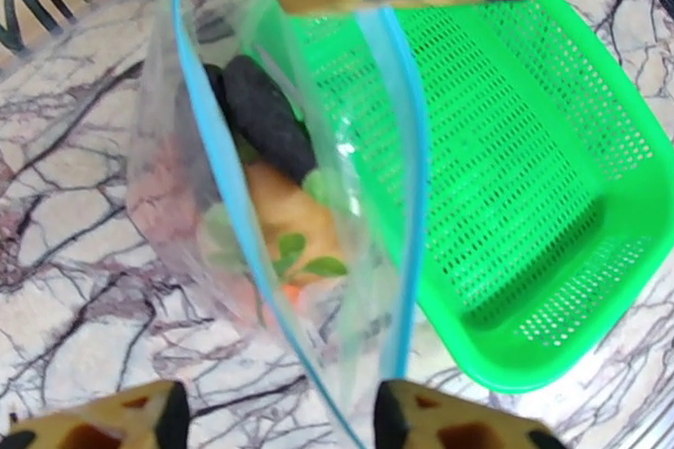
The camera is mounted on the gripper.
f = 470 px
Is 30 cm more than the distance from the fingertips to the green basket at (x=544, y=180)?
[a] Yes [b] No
[b] No

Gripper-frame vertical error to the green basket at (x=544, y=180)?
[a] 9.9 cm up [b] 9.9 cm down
[b] 9.9 cm down

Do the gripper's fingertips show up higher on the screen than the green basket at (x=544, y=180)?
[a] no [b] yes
[a] no

